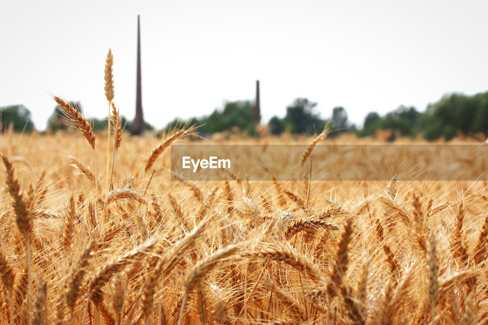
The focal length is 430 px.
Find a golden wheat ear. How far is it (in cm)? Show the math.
Pixel: (77, 120)
Opposite edges: (56, 96), (94, 149)
Apparent size = √((94 - 56)² + (149 - 96)²) = 65 px
Real size ≈ 8.5 cm
Distance = focal length · real size / apparent size = 430 · 8.5 / 65 = 56.2 cm
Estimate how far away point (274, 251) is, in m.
0.508
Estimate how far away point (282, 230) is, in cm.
53.8
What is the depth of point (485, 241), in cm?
53.0
